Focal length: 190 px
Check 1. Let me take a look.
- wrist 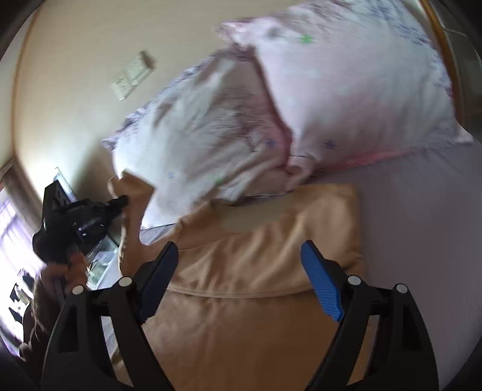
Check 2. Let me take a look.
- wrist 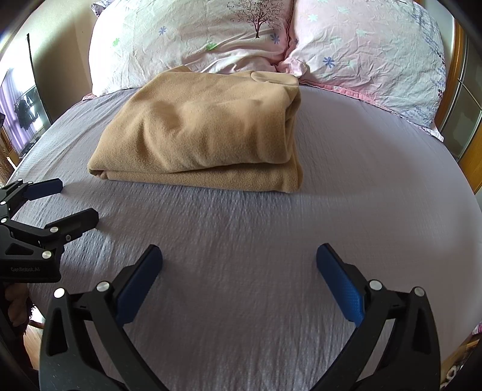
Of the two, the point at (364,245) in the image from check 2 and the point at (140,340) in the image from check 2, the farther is the point at (364,245) in the image from check 2.
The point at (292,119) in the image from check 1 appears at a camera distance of 12.8 in.
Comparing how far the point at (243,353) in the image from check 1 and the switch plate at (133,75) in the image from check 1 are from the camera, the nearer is the point at (243,353) in the image from check 1.
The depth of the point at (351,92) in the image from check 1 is 9.0 in.
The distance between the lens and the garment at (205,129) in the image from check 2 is 4.3 in.
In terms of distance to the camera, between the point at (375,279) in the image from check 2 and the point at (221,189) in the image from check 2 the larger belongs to the point at (221,189) in the image from check 2.
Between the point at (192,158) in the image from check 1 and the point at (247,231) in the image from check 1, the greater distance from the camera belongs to the point at (192,158) in the image from check 1.
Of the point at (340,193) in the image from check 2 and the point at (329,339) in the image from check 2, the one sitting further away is the point at (340,193) in the image from check 2.
